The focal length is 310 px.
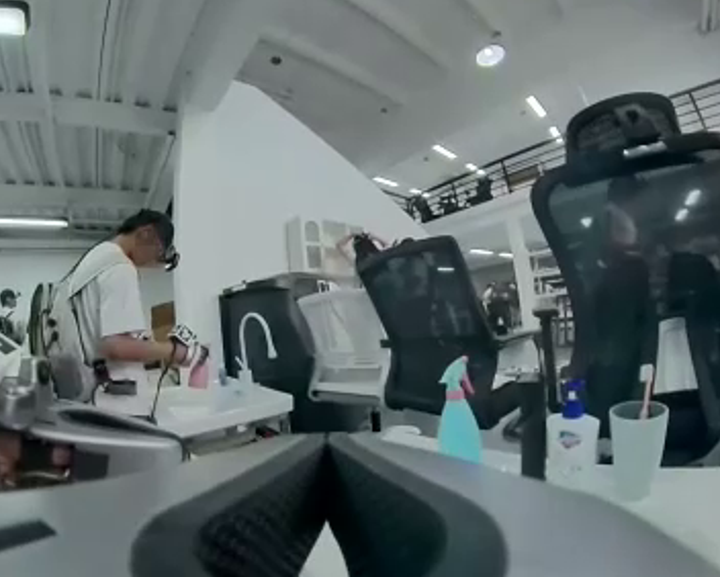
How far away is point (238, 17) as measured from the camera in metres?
1.200

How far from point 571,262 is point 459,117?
18.606ft

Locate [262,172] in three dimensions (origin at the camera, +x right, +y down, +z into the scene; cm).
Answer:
(-98.6, -119.7, 295.8)

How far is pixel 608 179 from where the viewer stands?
57.5cm

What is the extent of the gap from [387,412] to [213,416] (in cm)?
97.1

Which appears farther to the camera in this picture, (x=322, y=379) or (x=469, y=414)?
(x=322, y=379)

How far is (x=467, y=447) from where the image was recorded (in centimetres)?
49.5

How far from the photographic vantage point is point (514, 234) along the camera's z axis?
5.298m

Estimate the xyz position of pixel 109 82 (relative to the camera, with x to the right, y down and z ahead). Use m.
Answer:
(-1.800, -1.521, 1.574)

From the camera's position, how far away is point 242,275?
103.98 inches

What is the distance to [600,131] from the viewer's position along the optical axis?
0.585m

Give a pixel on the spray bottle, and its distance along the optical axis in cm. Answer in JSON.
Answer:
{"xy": [461, 418], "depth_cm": 51.3}

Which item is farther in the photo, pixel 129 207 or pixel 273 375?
pixel 129 207

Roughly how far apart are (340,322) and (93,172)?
3.366 meters

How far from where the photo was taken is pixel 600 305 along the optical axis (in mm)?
651

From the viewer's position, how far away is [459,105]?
5.139 metres

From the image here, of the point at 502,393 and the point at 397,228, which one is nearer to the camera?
the point at 502,393

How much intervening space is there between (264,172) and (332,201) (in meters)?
0.924
